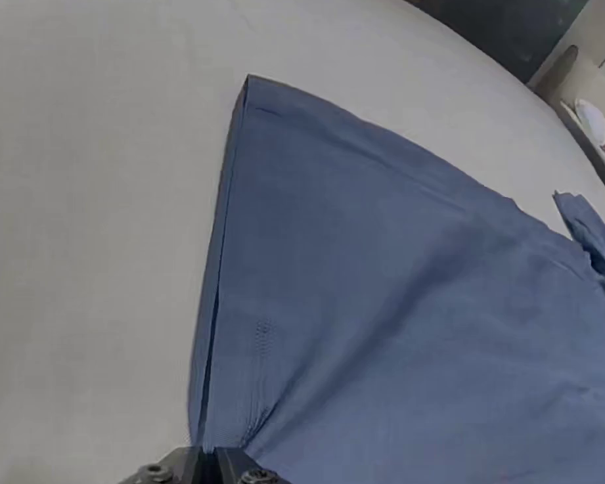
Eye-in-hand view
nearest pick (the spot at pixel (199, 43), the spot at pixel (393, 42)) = spot at pixel (199, 43)
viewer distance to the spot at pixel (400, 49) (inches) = 21
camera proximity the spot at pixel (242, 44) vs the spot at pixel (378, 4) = spot at pixel (242, 44)
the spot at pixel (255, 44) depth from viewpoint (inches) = 12
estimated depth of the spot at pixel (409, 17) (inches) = 33
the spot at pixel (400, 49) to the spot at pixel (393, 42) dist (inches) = 1
